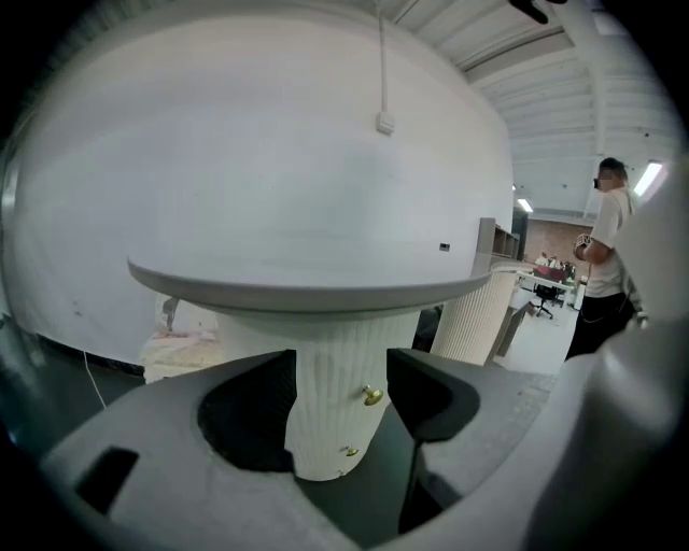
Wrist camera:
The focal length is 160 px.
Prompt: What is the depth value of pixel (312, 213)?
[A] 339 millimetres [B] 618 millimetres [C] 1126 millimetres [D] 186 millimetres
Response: B

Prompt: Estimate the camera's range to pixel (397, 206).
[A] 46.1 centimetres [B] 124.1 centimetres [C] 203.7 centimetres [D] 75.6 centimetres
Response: D

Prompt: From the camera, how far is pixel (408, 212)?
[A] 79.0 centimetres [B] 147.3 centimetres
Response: A

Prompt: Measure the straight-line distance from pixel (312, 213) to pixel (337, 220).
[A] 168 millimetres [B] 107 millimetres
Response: B

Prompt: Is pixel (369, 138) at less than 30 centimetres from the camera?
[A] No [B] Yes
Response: A

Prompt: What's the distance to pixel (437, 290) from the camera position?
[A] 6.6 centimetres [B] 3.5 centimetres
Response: A

